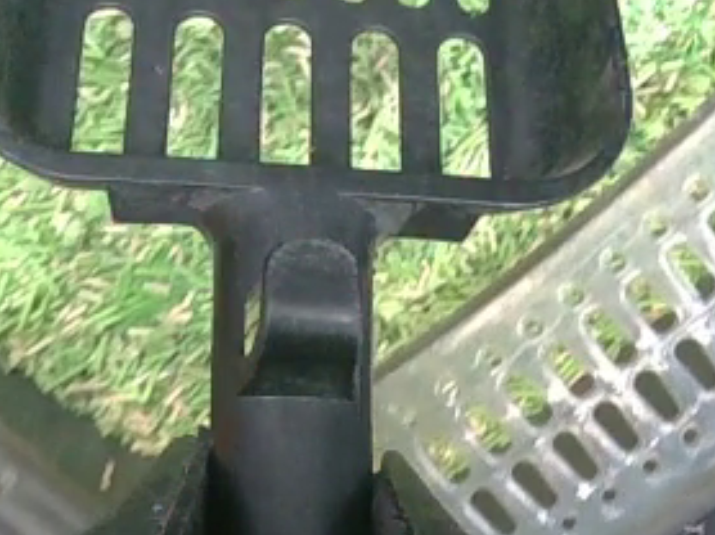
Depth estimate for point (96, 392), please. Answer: Maybe 23.0 centimeters.
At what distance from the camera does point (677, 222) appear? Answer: The depth is 19.7 centimeters.
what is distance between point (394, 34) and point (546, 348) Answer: Close to 6.8 centimeters.
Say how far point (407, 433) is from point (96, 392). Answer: About 7.6 centimeters.
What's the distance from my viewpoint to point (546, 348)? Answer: Its depth is about 20.0 centimeters.
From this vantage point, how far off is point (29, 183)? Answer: Depth: 22.0 centimeters.
